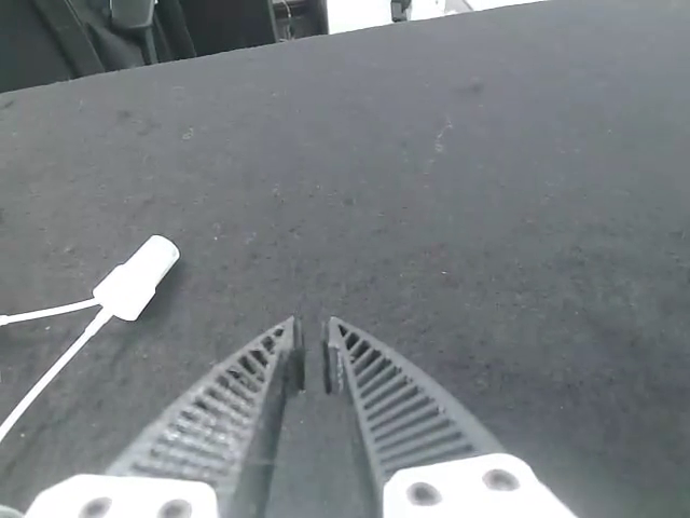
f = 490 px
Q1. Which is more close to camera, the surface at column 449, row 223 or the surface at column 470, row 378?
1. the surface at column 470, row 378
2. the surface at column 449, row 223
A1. 1. the surface at column 470, row 378

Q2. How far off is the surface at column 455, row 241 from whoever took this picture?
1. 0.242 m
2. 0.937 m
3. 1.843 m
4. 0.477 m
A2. 1. 0.242 m

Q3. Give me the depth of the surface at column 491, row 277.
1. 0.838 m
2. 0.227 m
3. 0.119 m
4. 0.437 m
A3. 2. 0.227 m

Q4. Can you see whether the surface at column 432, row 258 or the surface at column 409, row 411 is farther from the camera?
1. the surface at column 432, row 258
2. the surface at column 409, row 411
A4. 1. the surface at column 432, row 258

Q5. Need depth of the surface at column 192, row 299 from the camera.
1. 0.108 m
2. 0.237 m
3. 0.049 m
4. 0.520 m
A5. 2. 0.237 m

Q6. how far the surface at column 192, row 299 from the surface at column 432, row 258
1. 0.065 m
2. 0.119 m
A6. 2. 0.119 m

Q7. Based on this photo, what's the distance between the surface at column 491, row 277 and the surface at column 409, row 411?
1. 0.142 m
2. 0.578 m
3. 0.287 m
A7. 1. 0.142 m

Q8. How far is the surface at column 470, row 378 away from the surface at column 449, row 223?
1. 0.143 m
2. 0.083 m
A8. 2. 0.083 m

